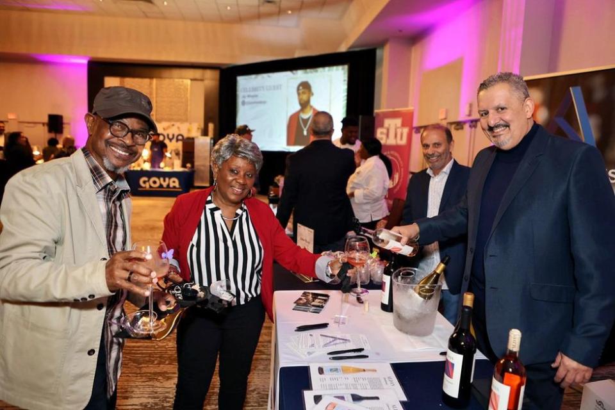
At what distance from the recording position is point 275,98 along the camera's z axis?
35.7ft

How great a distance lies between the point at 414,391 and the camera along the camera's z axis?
1216 millimetres

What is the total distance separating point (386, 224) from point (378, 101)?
18.7 feet

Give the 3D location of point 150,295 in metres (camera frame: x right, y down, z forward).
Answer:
(-0.47, 0.27, 1.21)

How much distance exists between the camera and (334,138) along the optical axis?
927cm

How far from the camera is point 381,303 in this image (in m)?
1.87

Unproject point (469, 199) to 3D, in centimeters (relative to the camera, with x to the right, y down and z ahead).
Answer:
(74, -2, 185)

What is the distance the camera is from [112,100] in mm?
1370

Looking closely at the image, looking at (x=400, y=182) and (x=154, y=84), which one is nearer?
(x=400, y=182)

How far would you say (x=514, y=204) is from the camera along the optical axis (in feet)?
5.06

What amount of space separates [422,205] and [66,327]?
7.52 ft

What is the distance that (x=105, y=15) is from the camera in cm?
1147

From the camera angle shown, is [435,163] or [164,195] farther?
[164,195]

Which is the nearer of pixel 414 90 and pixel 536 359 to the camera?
pixel 536 359

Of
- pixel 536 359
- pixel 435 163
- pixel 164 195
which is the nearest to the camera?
pixel 536 359

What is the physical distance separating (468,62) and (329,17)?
5960 millimetres

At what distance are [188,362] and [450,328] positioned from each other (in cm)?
113

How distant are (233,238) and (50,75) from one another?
47.0 ft

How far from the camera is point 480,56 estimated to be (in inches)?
209

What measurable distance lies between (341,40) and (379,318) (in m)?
10.6

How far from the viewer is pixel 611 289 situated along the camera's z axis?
1.42 metres

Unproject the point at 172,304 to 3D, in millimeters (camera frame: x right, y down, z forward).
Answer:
(-487, 358, 1465)

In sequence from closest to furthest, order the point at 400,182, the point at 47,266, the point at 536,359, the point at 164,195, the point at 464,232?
the point at 47,266 → the point at 536,359 → the point at 464,232 → the point at 400,182 → the point at 164,195
